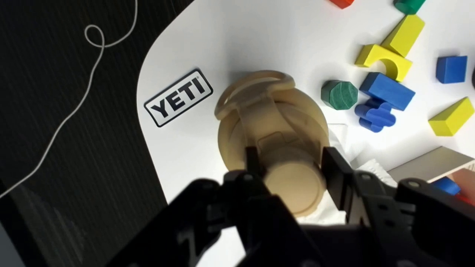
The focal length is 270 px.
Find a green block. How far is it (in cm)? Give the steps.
Pixel: (338, 90)
Edges: (321, 92), (357, 97)
Size in the image = √((357 - 321)² + (97 - 92)²) = 36 px
Actual size ≈ 4.8 cm
Distance from the camera = focal length × actual size / size in the image = 270 × 4.8 / 36 = 36.0 cm
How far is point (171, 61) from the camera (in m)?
0.397
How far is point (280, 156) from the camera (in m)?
0.157
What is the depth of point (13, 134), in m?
1.310
